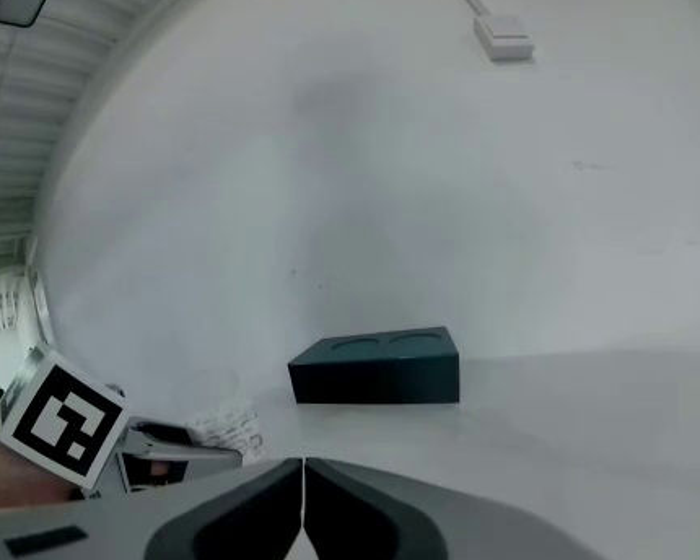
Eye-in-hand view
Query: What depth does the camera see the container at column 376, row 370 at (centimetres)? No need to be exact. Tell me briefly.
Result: Maybe 31 centimetres.
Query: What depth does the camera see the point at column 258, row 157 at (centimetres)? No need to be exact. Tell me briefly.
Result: Maybe 52 centimetres.
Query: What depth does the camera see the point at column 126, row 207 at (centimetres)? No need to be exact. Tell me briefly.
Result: Maybe 68 centimetres.
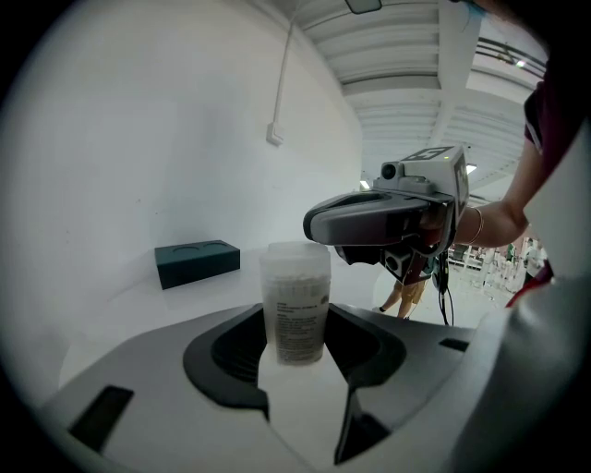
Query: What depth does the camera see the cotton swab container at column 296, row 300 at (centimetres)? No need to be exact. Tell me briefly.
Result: Maybe 7 centimetres.
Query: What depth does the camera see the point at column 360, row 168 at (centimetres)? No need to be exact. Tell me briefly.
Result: Maybe 206 centimetres.
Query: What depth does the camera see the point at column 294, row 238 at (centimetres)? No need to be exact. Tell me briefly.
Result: Maybe 92 centimetres.
